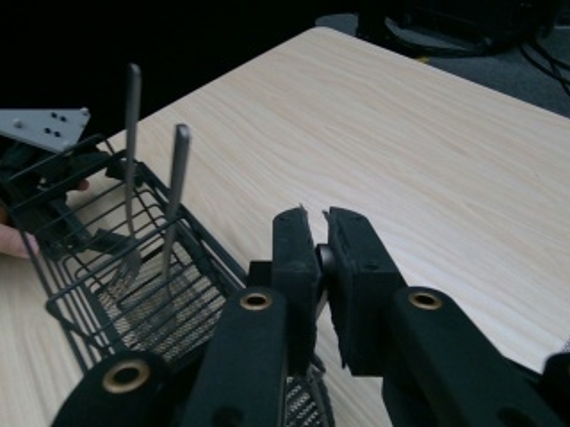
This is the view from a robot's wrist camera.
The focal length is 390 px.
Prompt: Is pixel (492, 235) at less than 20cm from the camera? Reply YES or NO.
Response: NO

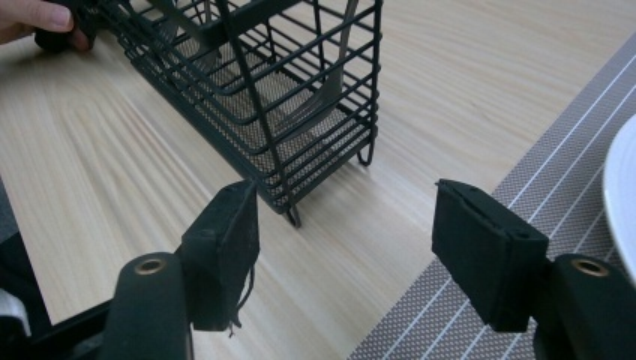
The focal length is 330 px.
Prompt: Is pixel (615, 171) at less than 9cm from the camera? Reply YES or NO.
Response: NO

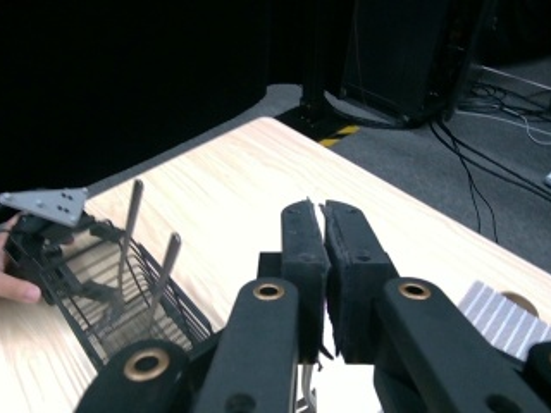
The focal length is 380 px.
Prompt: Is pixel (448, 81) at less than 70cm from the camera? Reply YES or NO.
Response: NO

